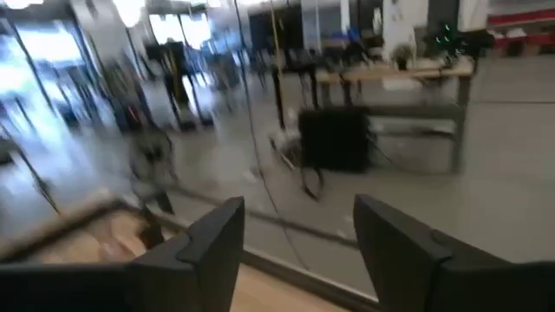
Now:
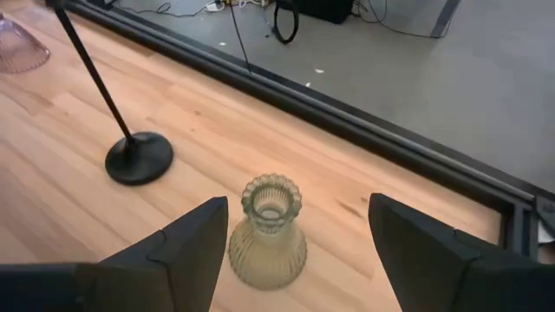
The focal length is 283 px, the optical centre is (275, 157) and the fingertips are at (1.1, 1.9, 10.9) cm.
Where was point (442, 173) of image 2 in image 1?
out of view
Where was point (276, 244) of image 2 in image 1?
out of view
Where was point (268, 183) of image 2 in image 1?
out of view
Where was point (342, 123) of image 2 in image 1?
[360, 304]
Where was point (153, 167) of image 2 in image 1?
out of view
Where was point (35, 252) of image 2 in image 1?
out of view
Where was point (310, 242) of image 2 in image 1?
out of view
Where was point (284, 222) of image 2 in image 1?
out of view
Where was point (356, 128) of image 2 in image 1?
[369, 307]
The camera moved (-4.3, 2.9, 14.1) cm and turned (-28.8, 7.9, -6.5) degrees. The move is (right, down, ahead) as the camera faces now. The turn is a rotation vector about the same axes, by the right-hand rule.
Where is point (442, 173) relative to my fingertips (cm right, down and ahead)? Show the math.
Same point in image 1: out of view, so can't triangulate
Estimated depth ≈ 29.9 cm
Right of the camera ≈ 17.9 cm
Down from the camera ≈ 1.7 cm
Offset = (right, down, depth) − fingertips = (17.9, 1.7, 29.9) − (1.1, 1.9, 10.9) = (16.8, -0.2, 19.0) cm
Is that point where the fingertips would close? no
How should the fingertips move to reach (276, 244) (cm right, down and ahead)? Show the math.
Same point in image 1: out of view, so can't triangulate
Estimated depth ≈ 21.6 cm
Right of the camera = (x − centre x) × depth / focal length = (276 − 275) × 21.6 / 283 = 0.1 cm
Down from the camera = (y − centre y) × depth / focal length = (244 − 157) × 21.6 / 283 = 6.6 cm
Offset = (right, down, depth) − fingertips = (0.1, 6.6, 21.6) − (1.1, 1.9, 10.9) = (-1.0, 4.7, 10.7) cm
Is that point where the fingertips would close? no
